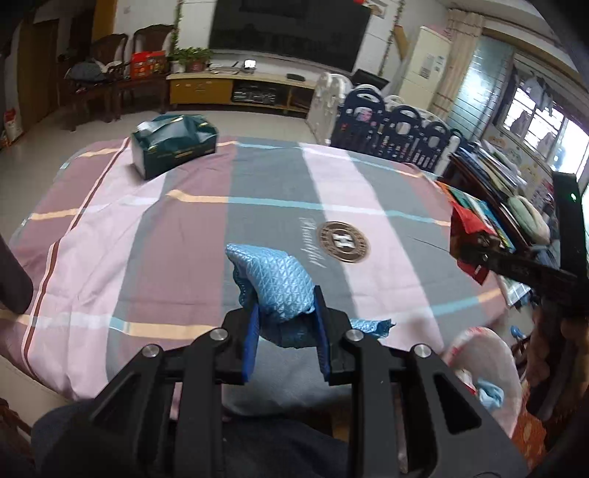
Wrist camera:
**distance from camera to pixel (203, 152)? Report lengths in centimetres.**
39.6 cm

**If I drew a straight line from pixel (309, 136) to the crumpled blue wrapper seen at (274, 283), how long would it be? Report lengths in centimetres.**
202.2 cm

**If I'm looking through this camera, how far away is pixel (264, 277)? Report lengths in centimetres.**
10.5 cm

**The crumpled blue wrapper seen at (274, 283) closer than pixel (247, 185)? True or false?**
true

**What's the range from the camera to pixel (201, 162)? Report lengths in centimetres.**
39.0 cm

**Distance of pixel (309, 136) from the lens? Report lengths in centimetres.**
189.1 cm

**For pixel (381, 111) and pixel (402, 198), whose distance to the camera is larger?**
pixel (381, 111)

